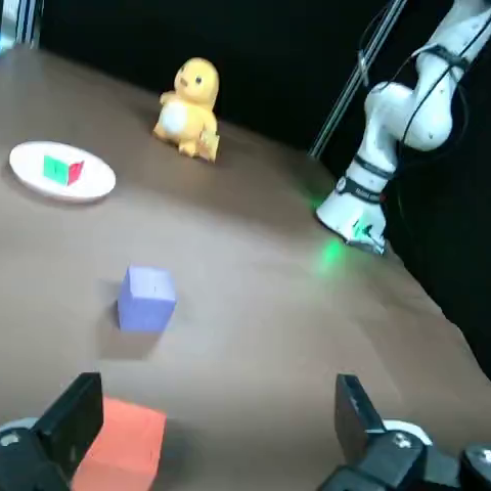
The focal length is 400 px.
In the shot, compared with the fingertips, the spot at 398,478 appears lower.
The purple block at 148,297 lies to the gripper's left.
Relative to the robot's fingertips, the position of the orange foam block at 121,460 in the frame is lower.
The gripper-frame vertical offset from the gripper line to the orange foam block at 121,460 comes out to 0.15 m down.
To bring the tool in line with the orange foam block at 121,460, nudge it left.
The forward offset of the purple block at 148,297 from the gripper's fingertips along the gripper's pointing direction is 0.34 m.
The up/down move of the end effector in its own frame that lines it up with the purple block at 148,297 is 0.05 m down.
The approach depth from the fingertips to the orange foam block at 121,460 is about 0.16 m.
